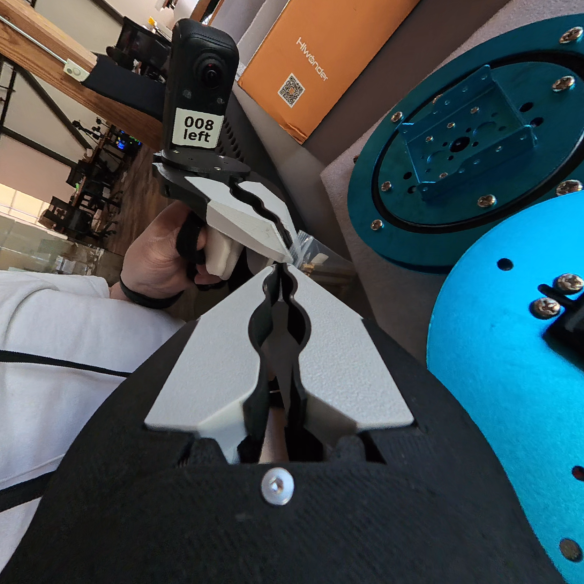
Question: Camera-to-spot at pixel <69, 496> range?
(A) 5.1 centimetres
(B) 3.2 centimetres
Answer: (A) 5.1 centimetres

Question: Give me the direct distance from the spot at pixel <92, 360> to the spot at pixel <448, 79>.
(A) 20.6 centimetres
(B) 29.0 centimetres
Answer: (B) 29.0 centimetres

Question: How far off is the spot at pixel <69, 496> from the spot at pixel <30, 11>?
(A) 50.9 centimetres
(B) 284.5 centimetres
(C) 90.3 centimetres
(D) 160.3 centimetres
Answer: (B) 284.5 centimetres

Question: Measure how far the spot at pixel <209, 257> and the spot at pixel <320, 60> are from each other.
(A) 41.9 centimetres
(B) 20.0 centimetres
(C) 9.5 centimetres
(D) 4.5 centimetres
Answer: (B) 20.0 centimetres

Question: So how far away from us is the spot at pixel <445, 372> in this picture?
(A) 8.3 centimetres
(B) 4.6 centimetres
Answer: (A) 8.3 centimetres

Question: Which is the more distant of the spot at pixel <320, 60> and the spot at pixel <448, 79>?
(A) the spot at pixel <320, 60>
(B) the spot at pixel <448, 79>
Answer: (A) the spot at pixel <320, 60>

